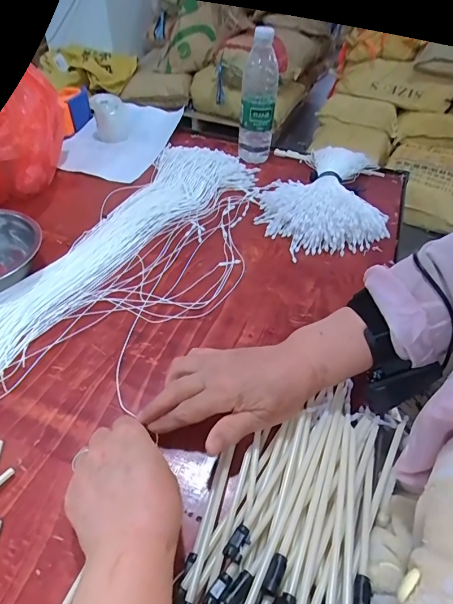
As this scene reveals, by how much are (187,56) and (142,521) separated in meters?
2.784

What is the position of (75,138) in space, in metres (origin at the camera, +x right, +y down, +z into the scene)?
(-0.329, -0.356, 0.835)

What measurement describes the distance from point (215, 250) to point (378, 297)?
0.277 m

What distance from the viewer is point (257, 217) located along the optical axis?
2.028 feet

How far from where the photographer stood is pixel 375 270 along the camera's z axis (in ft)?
1.178

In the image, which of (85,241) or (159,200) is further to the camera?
(159,200)

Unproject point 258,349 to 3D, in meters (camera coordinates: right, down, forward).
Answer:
(0.030, 0.045, 0.362)

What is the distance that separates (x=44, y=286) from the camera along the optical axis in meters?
0.476

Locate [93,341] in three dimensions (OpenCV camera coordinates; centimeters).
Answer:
(-15.3, 4.5, 44.0)

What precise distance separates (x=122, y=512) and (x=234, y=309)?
0.274 meters

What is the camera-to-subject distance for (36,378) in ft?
1.325

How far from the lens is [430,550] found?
0.692 ft

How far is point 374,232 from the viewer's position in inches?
23.03

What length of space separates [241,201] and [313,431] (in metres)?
0.425

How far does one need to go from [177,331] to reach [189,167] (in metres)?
0.362

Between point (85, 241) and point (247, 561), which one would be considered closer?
point (247, 561)

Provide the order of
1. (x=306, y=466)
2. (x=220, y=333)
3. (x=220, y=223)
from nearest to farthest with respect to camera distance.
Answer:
(x=306, y=466), (x=220, y=333), (x=220, y=223)

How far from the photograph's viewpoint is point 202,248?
569 mm

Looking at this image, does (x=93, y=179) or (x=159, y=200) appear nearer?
(x=159, y=200)

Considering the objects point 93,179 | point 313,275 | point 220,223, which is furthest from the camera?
point 93,179

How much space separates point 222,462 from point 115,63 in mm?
2803

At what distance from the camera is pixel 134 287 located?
19.71 inches

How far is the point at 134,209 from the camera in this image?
1.982 feet
